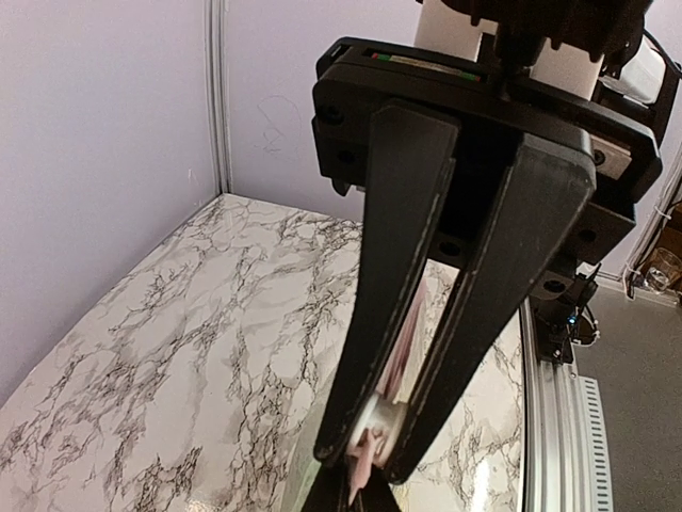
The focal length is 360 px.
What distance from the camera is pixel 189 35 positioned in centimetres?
58.4

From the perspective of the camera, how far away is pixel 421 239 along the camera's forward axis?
0.225ft

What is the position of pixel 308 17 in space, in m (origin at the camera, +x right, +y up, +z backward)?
(-0.077, 0.480, -0.591)

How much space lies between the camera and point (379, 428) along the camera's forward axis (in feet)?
0.241

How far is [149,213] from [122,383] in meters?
0.360

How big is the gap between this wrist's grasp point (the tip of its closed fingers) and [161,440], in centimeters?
39.2

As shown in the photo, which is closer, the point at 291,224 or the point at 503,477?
the point at 503,477

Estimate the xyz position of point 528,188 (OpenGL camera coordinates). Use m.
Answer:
(0.036, 0.015, -0.065)

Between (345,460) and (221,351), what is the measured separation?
454mm

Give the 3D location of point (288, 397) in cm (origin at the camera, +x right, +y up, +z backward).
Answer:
(-7.7, -17.3, -43.9)

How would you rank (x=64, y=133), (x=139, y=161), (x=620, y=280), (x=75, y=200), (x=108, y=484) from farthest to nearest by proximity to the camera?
(x=620, y=280) → (x=139, y=161) → (x=75, y=200) → (x=64, y=133) → (x=108, y=484)

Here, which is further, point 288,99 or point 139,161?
point 288,99

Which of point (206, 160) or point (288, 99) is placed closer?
point (288, 99)

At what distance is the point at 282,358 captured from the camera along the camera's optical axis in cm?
48.7

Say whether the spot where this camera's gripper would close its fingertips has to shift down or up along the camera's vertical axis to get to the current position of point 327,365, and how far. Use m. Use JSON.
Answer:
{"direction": "down", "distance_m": 0.088}

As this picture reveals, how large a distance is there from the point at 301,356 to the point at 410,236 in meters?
0.453

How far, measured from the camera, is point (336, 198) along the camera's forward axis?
80.4 cm

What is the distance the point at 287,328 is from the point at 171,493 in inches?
11.46

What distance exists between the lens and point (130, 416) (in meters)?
0.380

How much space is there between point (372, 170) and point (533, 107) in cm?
4.9

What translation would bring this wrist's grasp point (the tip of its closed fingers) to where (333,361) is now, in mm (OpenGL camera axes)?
(-22, -84, -398)

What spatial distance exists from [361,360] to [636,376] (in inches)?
26.54

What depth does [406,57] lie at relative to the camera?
0.086 metres

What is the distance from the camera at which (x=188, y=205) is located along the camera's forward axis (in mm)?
760

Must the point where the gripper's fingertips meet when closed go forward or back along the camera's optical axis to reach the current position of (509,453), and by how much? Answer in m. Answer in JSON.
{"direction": "forward", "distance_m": 0.290}

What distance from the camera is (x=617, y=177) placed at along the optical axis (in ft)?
0.259

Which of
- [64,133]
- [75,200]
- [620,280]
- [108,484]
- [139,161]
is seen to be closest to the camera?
[108,484]
